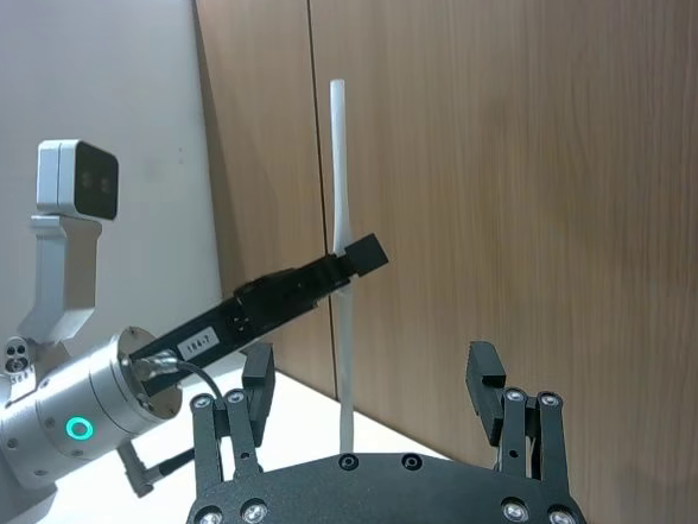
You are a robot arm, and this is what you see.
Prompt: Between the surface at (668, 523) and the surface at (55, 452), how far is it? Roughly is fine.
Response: 41 cm.

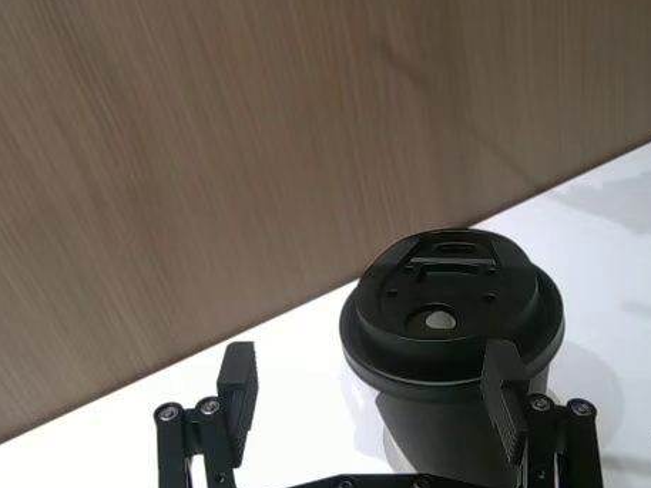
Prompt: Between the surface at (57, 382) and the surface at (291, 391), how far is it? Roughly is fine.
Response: 15 cm.

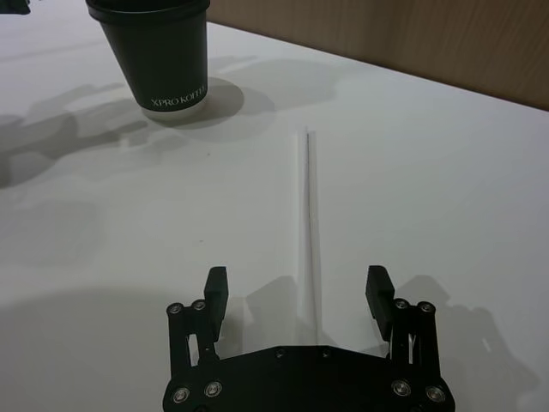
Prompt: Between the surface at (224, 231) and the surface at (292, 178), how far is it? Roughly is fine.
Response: 7 cm.

